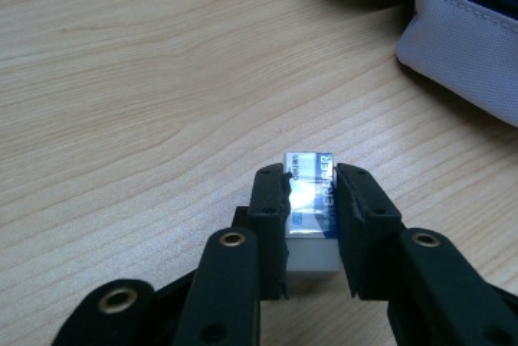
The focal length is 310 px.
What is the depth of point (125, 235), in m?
0.109
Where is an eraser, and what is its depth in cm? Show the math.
Location: (311, 227)
Edges: (308, 153), (314, 271)
Size in pixels = sqrt((314 - 308)^2 + (271 - 153)^2) = 118 px
Physical size ≈ 3.8 cm
Depth = focal length * physical size / size in pixels = 310 * 3.8 / 118 = 10.0 cm
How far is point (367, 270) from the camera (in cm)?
7.6
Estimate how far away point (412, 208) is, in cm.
11.7
